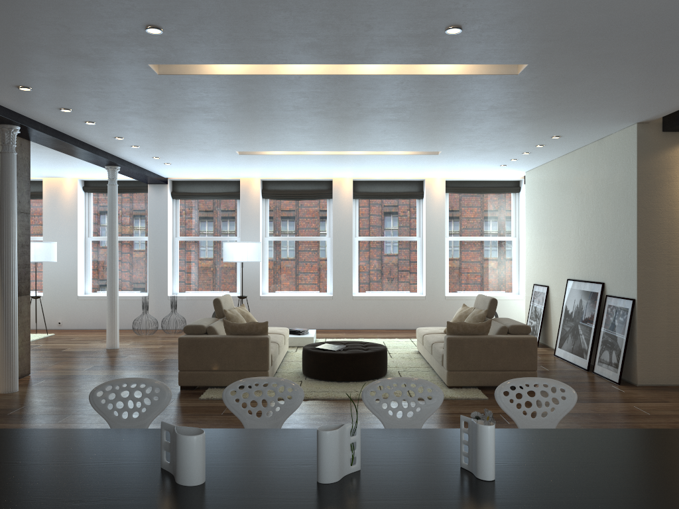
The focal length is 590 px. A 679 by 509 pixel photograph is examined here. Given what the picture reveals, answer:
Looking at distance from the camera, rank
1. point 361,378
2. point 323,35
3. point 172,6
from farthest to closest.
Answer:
point 361,378 > point 323,35 > point 172,6

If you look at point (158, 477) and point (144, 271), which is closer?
point (158, 477)

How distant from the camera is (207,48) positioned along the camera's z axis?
169 inches

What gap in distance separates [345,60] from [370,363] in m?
3.62

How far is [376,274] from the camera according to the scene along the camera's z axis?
12.0m

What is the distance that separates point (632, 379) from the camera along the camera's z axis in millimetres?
6785

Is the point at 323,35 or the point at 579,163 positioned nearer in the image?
the point at 323,35

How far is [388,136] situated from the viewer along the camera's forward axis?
24.6 ft

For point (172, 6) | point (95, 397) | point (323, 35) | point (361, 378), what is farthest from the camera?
point (361, 378)

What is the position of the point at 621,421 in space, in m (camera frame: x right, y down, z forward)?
(2.52, 1.50, 5.25)

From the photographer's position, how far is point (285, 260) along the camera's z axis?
39.4 ft

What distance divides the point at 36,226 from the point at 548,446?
12075 millimetres

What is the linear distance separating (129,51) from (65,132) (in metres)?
3.44

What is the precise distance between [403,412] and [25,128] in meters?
5.62

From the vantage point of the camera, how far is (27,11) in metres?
3.63

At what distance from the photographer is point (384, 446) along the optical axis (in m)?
2.34

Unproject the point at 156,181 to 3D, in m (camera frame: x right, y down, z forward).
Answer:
(-3.48, -1.40, 11.21)

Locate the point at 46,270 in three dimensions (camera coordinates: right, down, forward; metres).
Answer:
(-5.82, 0.32, 11.69)

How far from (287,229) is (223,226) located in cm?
131

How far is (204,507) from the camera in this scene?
1.78 meters

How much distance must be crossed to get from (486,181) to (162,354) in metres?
7.12

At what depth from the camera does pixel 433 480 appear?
6.52ft

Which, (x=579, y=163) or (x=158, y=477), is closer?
(x=158, y=477)
